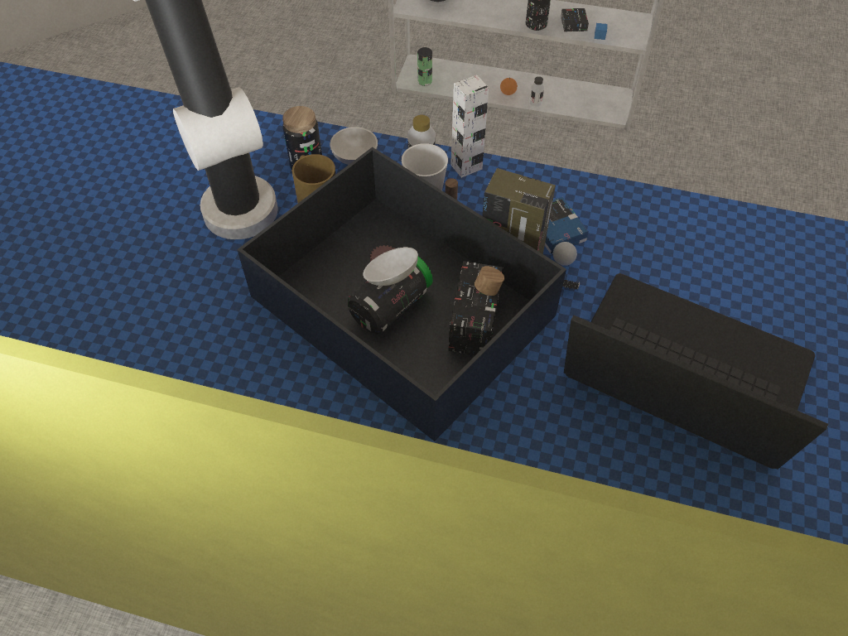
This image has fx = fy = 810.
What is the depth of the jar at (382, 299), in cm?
127.4
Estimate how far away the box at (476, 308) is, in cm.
123.4
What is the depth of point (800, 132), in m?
2.845
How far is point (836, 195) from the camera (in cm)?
266.8
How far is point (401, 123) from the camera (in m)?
2.872
